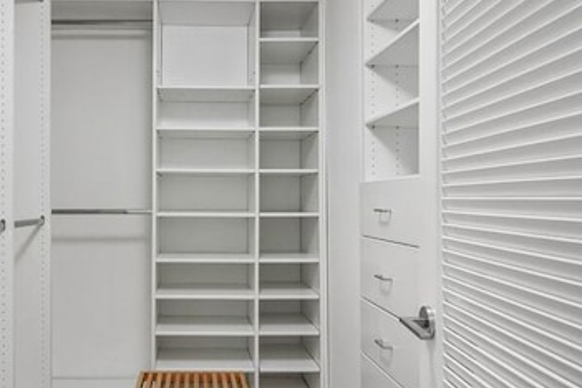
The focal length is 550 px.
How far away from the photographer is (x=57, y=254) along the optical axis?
10.8ft

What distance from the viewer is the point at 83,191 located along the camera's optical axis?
3.34 meters

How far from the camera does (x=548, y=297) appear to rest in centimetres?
79

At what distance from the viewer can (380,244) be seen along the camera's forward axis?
2.26m

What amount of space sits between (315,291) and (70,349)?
1566mm

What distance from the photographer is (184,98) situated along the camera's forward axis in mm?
3354

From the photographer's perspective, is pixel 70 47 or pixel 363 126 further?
pixel 70 47

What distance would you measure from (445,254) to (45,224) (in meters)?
2.26

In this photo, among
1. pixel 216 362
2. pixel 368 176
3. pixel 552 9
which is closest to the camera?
pixel 552 9

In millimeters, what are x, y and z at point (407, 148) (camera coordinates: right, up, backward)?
(525, 214, -2715)

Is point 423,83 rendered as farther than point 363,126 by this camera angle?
No

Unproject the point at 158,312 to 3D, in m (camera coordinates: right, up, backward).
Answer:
(-0.83, -0.74, -3.38)

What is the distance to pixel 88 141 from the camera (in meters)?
3.35

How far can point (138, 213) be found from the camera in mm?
3176

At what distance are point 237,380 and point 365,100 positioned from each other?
141cm

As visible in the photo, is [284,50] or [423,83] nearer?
[423,83]

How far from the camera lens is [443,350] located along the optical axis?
1068mm

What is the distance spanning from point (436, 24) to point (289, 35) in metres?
2.68

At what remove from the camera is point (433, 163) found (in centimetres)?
112

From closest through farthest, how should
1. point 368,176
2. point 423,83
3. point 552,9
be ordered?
1. point 552,9
2. point 423,83
3. point 368,176

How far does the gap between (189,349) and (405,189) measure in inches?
78.3

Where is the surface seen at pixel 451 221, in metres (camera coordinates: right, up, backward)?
(0.28, -0.05, -1.05)

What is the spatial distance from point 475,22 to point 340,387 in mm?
2364
